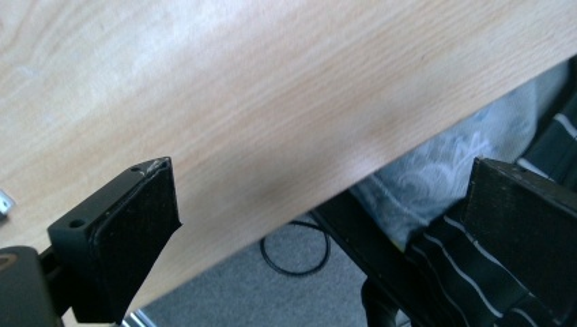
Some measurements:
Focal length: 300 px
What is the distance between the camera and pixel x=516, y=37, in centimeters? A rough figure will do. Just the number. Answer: 11
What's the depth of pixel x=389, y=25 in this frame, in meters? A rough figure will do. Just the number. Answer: 0.11
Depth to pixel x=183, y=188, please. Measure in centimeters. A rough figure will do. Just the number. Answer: 13
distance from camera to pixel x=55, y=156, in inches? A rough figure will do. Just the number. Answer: 5
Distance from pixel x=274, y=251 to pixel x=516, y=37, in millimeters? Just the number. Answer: 778
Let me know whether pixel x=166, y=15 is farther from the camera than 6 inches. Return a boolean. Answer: false
